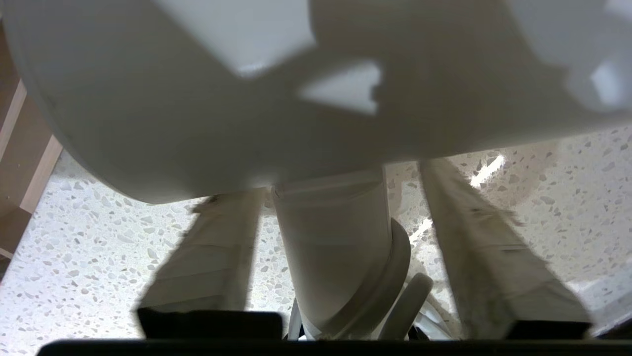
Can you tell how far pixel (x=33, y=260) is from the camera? 18.1 cm.
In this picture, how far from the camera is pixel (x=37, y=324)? 20.3 cm.
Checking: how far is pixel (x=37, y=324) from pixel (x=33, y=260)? 5.4 cm.
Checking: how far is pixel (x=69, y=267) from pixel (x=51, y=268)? 1.1 cm.
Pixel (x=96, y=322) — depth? 20.1 cm.
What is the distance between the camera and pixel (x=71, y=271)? 18.4 cm.
